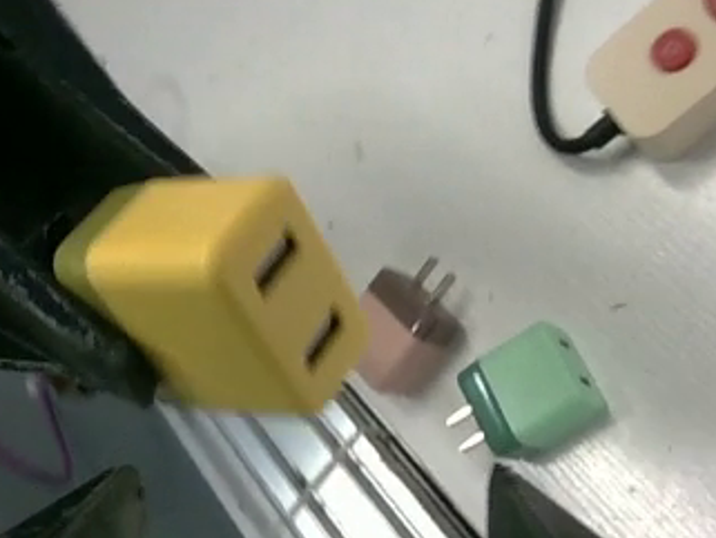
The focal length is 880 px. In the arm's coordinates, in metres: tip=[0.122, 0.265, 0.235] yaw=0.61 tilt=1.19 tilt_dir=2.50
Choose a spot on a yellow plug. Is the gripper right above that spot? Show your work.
Yellow plug: pixel (217, 271)
Spot straight below the gripper: (708, 523)
Offset right in the image ≈ 0.001 m
Offset up in the image ≈ 0.031 m
Image right, in the arm's axes = (cos(yaw), sin(yaw)) = (cos(0.61), sin(0.61)) = (0.820, 0.573)
Image up, in the arm's axes = (-sin(yaw), cos(yaw)) = (-0.573, 0.820)
Move = offset right × image right + offset up × image up = 0.001 × (0.820, 0.573) + 0.031 × (-0.573, 0.820) = (-0.017, 0.026) m
Target = tip + move = (0.122, 0.265) + (-0.017, 0.026) = (0.105, 0.291) m
Distance to move = √((-0.017)² + 0.026²) = 0.031 m
Lined up (within 0.02 m)? 0.031 ≥ 0.02, so no
